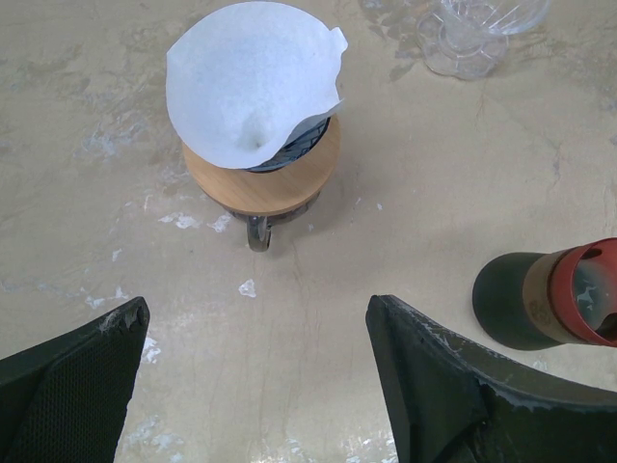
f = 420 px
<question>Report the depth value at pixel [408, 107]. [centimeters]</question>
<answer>roughly 44.0 centimeters</answer>
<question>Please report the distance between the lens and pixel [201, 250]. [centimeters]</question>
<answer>roughly 39.8 centimeters</answer>
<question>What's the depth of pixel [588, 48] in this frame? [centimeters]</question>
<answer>roughly 46.4 centimeters</answer>
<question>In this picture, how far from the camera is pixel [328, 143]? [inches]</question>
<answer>roughly 12.3 inches</answer>
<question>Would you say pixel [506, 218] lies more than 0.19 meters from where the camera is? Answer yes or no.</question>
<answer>yes</answer>
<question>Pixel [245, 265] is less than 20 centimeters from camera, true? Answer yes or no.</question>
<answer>no</answer>
